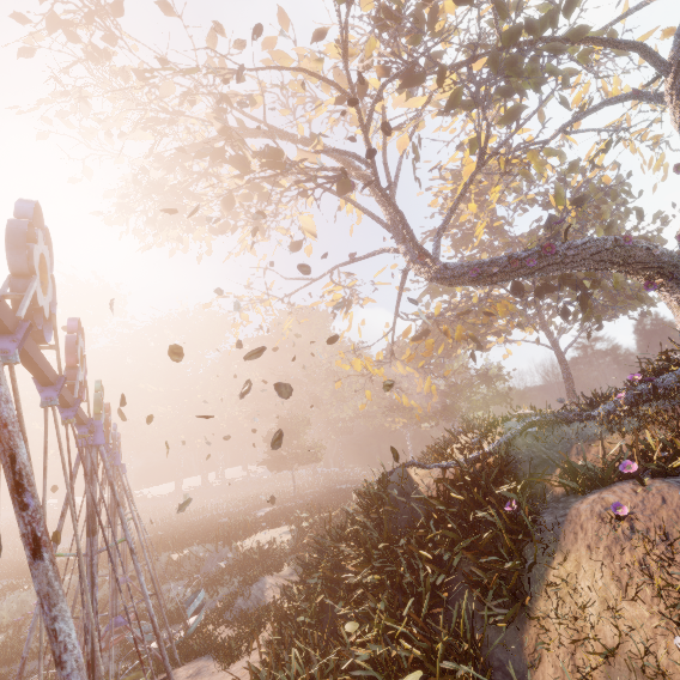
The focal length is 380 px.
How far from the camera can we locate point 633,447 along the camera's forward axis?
322 inches

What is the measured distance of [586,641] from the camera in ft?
19.4

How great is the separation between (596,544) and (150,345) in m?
73.1

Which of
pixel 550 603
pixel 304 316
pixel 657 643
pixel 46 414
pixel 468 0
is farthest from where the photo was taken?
pixel 304 316

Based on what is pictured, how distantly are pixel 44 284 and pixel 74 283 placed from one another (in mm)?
79232

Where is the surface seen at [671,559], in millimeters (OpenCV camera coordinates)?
(4977, 3307, 5614)

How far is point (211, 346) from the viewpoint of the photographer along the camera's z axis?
246 feet

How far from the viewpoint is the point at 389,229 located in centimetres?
1767

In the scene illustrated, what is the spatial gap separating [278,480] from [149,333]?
36.9 m

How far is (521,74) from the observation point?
461 inches

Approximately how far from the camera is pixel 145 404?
61503mm

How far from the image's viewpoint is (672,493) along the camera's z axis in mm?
6711

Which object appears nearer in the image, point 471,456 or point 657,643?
point 657,643

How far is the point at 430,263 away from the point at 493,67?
243 inches

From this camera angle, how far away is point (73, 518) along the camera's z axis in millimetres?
3338

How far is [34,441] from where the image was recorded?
62943mm

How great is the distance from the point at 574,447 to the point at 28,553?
1134 cm

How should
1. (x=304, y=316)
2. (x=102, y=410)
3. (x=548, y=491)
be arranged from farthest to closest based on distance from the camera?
(x=304, y=316) > (x=548, y=491) > (x=102, y=410)

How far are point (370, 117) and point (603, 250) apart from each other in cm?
847

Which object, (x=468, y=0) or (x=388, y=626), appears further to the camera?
(x=468, y=0)

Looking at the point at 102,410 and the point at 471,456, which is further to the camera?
the point at 471,456

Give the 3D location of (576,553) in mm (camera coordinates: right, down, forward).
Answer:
(4087, 3697, 6472)

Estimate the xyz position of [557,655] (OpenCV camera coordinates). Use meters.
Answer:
(3.56, 5.17, 6.09)
